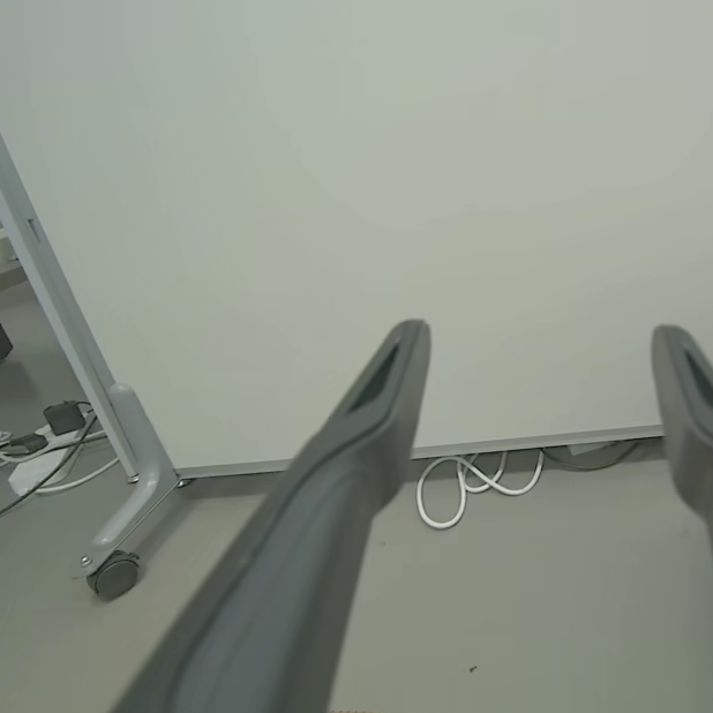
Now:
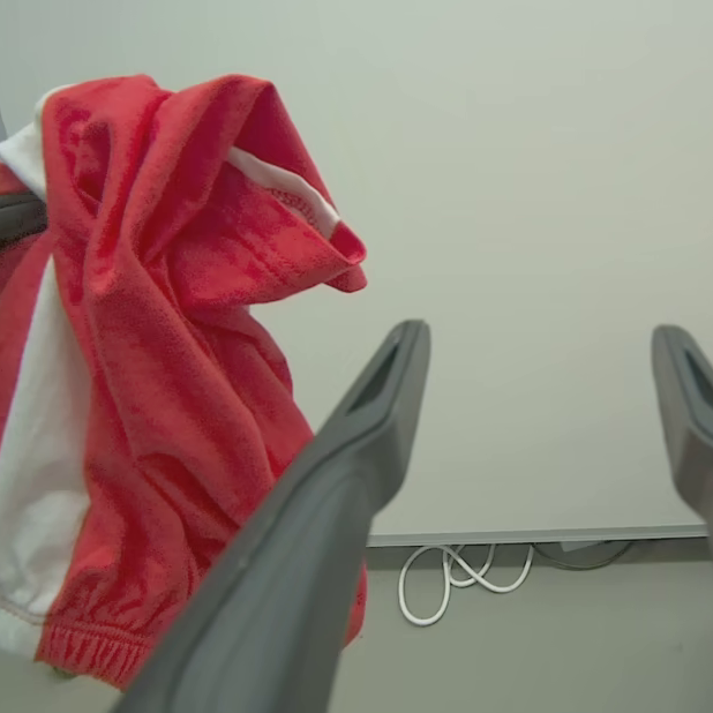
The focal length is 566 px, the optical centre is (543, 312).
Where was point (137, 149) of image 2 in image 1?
moved
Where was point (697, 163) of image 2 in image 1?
[687, 51]
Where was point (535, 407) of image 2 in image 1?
[536, 317]
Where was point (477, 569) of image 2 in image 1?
[490, 475]
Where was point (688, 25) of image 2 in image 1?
out of view
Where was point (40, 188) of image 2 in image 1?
moved
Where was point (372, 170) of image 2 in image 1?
[351, 81]
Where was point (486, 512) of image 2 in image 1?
[495, 422]
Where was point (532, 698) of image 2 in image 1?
[550, 586]
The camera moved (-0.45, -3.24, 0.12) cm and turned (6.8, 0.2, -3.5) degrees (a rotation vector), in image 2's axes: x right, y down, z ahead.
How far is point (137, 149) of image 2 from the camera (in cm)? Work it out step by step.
In image 1: it moved, so can't triangulate
Estimated depth ≈ 15.0 cm
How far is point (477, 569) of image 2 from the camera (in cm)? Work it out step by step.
In image 1: (490, 475)
Lens distortion: small
With the camera's turn undone = (490, 475) rotated by (-6.8, -0.2, 3.5) degrees = (473, 547)
Parallax in y = 547 - 569 = -22 px
Pixels from centre = 547 - 312 = 235 px
Depth = (focal length · move down - pixels from centre · move ahead) / parallax = (566 · (-3.24) - 235 · 0.12) / (-22) = (-1833.84 - 28.2) / (-22) = -1862.04 / (-22) = 84.6 cm
